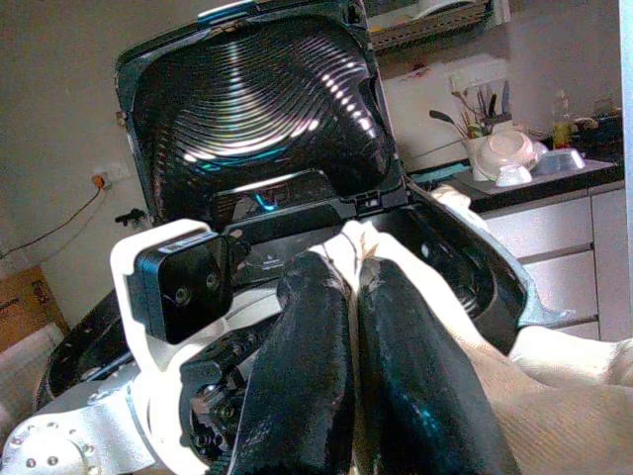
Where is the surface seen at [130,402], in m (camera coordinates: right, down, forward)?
(-0.087, 0.079, 0.188)

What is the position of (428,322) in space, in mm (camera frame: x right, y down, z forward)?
(20, 15, 70)

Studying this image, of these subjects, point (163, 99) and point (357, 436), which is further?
point (163, 99)

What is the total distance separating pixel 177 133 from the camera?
2.391ft

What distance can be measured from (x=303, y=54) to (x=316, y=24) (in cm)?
5.7

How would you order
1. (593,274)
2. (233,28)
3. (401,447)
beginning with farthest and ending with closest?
(593,274) > (233,28) > (401,447)

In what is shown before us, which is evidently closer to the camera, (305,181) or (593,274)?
(305,181)

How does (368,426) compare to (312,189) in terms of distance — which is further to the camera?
(312,189)

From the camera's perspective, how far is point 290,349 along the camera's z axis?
0.06 meters

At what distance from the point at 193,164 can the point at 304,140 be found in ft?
0.67

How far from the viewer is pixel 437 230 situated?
591 mm

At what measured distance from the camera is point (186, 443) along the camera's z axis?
0.536ft

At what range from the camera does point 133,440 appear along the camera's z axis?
0.631 feet

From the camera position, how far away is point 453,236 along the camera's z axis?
0.54 meters

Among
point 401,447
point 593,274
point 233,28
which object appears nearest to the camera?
point 401,447

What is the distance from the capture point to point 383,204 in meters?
0.75

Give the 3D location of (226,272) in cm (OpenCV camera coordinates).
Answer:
(-4.1, 1.8, 18.6)

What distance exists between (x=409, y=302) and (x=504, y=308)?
385 millimetres

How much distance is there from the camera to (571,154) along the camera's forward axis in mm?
1035

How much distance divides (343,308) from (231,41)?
0.74 metres

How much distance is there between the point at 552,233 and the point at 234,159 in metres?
0.81

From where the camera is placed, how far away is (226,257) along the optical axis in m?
0.19

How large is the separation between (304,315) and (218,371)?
105 mm
